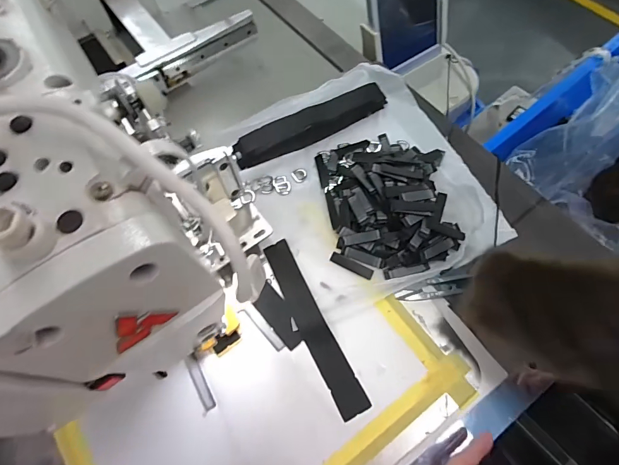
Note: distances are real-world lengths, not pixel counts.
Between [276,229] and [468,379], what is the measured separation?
0.867ft

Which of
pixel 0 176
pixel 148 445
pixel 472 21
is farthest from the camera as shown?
pixel 472 21

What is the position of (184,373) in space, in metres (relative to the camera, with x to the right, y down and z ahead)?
(-0.130, 0.146, 0.382)

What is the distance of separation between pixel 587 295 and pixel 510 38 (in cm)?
216.6

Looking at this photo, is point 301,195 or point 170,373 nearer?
point 170,373

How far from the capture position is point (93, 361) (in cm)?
20.3

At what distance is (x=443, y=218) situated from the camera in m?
0.443

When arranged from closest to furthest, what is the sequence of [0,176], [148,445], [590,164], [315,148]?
[0,176] → [148,445] → [315,148] → [590,164]

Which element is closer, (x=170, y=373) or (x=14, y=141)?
(x=14, y=141)

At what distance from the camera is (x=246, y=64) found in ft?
1.960

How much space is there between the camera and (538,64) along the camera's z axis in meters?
1.916

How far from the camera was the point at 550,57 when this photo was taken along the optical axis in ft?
6.110

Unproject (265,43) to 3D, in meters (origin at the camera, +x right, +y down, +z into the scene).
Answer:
(-0.070, -0.303, 0.588)

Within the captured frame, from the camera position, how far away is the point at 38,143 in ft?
0.626

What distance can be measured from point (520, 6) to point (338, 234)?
6.790 feet

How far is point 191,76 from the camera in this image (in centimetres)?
55.1

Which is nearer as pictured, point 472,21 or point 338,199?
point 338,199

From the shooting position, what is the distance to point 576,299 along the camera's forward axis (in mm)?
268

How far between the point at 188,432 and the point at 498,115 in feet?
2.949

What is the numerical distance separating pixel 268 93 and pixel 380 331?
44.6 centimetres

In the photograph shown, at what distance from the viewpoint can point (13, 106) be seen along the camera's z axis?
0.564 feet

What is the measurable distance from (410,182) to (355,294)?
14.6 cm

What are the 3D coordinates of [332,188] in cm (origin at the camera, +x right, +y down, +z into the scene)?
(2.9, -5.6, 46.5)
